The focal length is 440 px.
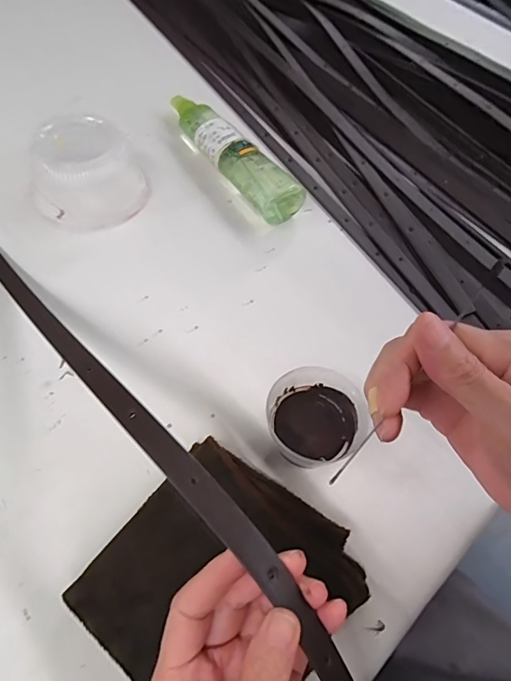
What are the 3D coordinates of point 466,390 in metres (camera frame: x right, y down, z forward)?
(0.089, 0.021, 0.188)

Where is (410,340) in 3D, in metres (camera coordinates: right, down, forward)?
(0.068, 0.000, 0.194)

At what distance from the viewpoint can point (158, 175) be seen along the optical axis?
48.0cm

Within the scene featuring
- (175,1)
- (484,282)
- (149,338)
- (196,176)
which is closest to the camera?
(149,338)

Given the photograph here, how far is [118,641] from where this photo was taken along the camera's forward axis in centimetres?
24.1

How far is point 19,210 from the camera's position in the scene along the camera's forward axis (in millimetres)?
429

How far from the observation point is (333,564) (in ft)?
0.86

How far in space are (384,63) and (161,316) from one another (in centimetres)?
47.1

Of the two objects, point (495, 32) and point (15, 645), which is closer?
point (15, 645)

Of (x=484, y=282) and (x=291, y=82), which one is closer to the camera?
(x=484, y=282)

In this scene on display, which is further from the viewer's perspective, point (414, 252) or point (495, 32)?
point (495, 32)

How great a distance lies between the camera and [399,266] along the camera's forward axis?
42.3 centimetres

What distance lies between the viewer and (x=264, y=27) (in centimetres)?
61.5

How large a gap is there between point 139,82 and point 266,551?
0.58m

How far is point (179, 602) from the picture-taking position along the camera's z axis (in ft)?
0.69

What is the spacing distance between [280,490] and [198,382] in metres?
0.10

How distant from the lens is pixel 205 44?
60.8 cm

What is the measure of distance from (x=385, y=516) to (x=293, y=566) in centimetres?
11.8

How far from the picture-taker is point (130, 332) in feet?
1.19

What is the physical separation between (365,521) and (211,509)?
0.14 metres

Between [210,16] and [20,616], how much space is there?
2.406 feet

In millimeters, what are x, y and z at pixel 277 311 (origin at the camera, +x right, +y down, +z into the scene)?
(19, -25, 387)

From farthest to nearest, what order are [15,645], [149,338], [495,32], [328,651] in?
[495,32] → [149,338] → [15,645] → [328,651]
